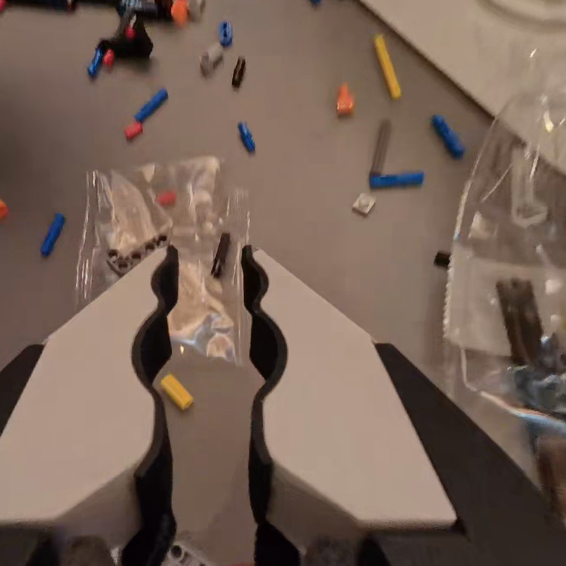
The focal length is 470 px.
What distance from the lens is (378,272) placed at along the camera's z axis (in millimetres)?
227

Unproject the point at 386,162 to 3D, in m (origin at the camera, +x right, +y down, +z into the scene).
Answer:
(0.048, -0.060, 0.247)

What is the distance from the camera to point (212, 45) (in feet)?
0.887

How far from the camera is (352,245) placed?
23.3 centimetres

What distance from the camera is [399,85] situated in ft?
0.855

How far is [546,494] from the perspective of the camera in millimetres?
185

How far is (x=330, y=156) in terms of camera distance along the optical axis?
0.250 metres

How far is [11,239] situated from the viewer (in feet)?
0.811

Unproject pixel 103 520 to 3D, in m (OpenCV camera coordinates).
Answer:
(-0.026, 0.033, 0.062)

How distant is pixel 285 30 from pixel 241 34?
26 mm

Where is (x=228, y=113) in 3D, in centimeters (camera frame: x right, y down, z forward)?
(-3.2, -9.5, 26.4)

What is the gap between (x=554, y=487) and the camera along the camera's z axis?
18.5 centimetres

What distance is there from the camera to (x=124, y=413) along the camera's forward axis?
74 millimetres
